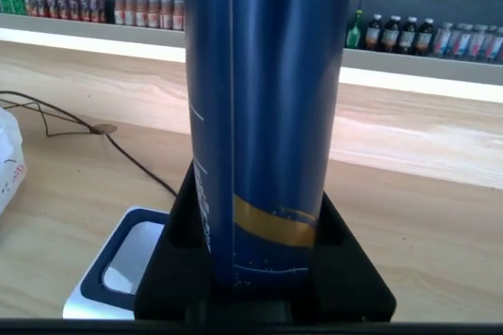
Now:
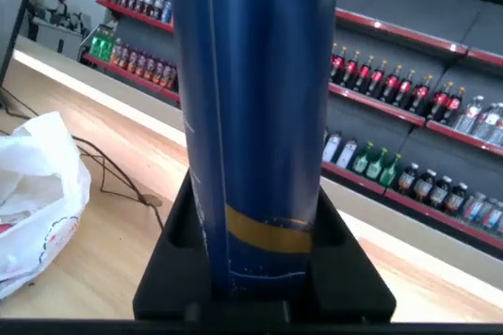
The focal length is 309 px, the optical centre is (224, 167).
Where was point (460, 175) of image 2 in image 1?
[424, 10]
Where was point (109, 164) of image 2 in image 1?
[47, 107]
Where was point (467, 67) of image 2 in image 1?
out of view
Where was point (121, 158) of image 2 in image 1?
[56, 97]
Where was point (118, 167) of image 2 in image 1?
[57, 108]
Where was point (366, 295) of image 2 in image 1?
on the gripper
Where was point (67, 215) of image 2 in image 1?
[0, 160]
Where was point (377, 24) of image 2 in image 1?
out of view
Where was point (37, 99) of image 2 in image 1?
out of view
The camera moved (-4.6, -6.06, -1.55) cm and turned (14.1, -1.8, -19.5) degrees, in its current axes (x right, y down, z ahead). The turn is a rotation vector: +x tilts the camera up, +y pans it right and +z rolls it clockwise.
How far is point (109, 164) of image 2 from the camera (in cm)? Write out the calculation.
Match in image 1: (47, 107)
Lens distortion: small
Without the rotation = (47, 107) rotated by (-14.1, 1.8, 19.5) degrees = (82, 132)
Parallax in y = 132 - 164 = -32 px
Pixels from centre = 132 - 167 = -35 px
Depth = (focal length * move down - pixels from centre * move ahead) / parallax = (309 * (-6.06) - (-35) * (-1.55)) / (-32) = (-1872.54 - 54.25) / (-32) = -1926.79 / (-32) = 60.2 cm
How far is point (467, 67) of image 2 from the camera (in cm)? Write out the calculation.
Match in image 1: out of view, so can't triangulate
Depth by eye ≈ 151.7 cm
